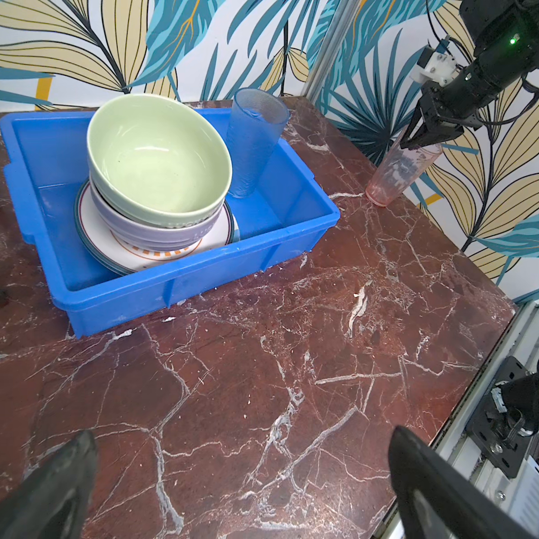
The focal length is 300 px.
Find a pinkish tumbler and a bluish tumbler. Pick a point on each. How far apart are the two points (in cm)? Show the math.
Pinkish tumbler: pixel (403, 165), depth ≈ 60.2 cm
Bluish tumbler: pixel (259, 113), depth ≈ 46.0 cm
Difference across the image ≈ 29.6 cm
Depth difference = 60.2 − 46.0 = 14.2 cm
Straight-line distance = √(difference across the image² + depth difference²) = √(29.6² + 14.2²) = 32.8 cm
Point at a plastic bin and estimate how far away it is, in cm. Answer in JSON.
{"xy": [97, 294], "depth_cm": 25.7}
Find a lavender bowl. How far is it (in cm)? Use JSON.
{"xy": [154, 238], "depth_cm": 32.9}
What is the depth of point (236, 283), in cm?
43.1
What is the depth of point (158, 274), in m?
0.286
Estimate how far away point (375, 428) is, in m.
0.376
